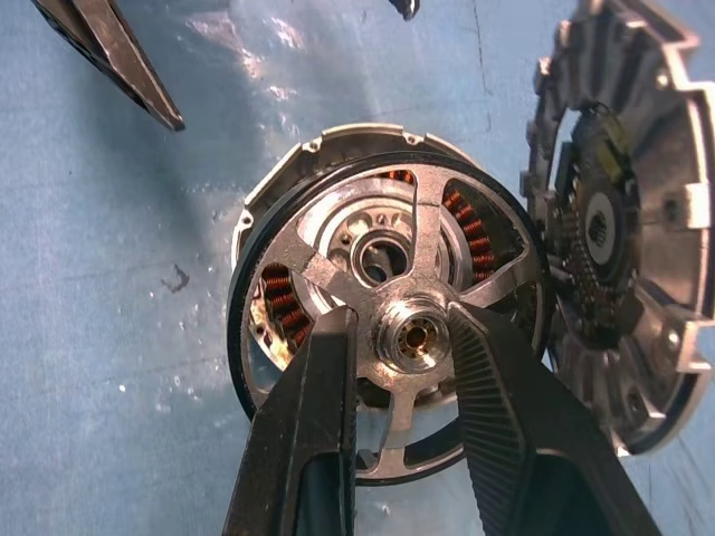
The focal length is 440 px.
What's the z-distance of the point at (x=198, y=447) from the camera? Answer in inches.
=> 6 in
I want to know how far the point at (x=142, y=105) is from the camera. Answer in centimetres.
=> 12 cm
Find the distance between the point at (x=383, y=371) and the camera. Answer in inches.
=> 4 in
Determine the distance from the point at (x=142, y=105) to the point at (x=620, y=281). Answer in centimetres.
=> 12 cm
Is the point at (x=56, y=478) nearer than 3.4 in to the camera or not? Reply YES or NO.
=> NO
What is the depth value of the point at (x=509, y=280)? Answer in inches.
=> 4 in
